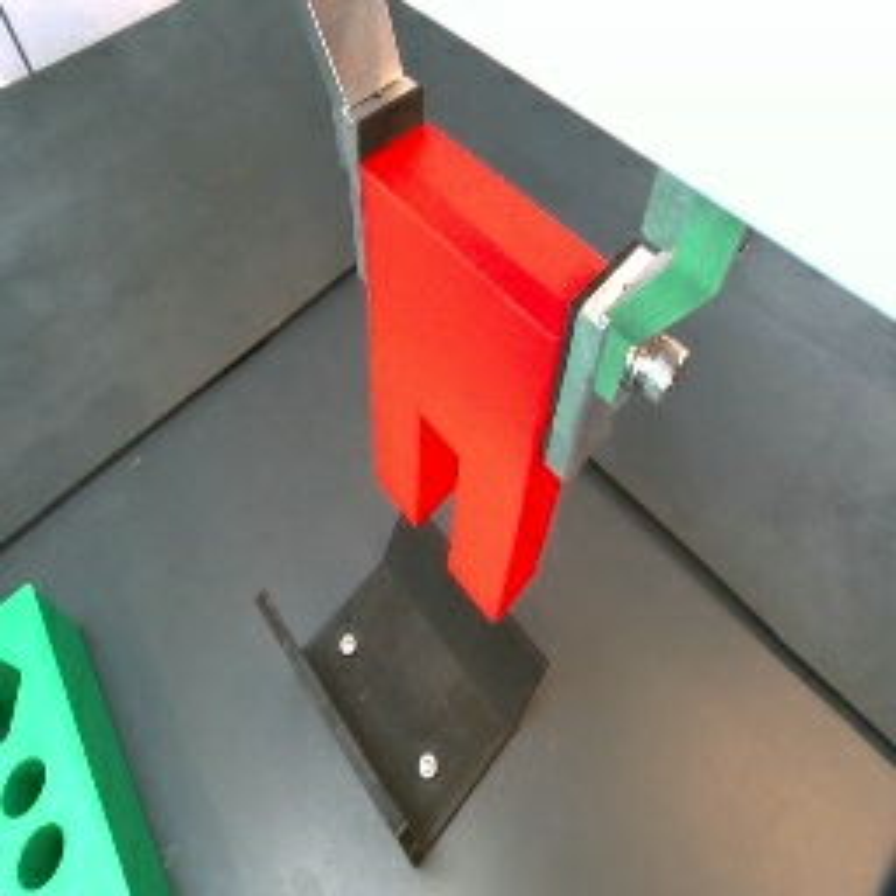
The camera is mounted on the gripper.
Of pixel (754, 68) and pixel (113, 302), pixel (754, 68) is higher.
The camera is 33.6 cm above the tabletop.
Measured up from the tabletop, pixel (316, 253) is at 2.5 cm.
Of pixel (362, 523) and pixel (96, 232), pixel (362, 523) is lower.
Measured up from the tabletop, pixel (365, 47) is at 27.3 cm.
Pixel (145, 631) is 0.0 cm above the tabletop.
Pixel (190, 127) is 11.2 cm above the tabletop.
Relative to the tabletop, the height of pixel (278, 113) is 9.7 cm.
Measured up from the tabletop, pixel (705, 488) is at 3.2 cm.
